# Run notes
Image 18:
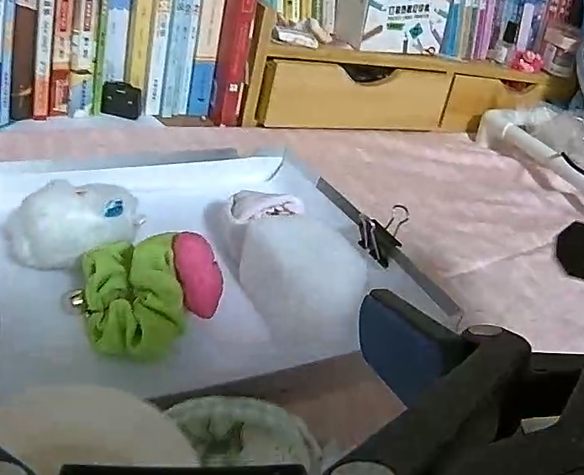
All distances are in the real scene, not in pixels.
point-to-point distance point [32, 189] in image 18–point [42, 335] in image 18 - 137 mm
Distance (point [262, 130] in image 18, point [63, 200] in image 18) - 316 mm
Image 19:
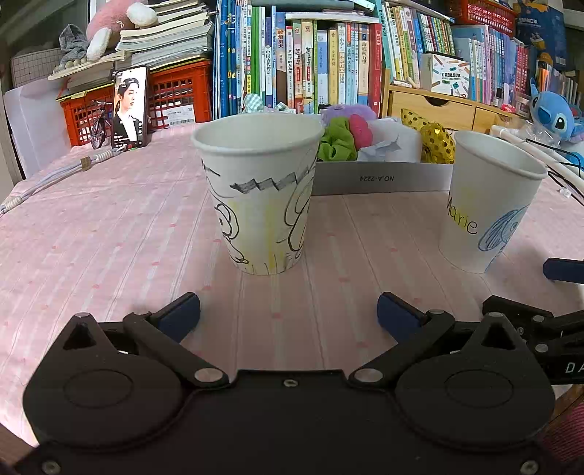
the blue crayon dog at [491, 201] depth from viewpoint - 136 mm
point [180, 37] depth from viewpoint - 389 mm
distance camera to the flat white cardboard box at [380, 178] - 252 mm
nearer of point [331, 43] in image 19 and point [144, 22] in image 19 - point [144, 22] in image 19
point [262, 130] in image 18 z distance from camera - 624 mm
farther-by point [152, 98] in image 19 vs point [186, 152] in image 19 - 92 mm
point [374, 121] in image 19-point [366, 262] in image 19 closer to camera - point [366, 262] in image 19
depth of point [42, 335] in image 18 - 322 mm
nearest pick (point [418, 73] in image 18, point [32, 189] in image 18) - point [32, 189] in image 18
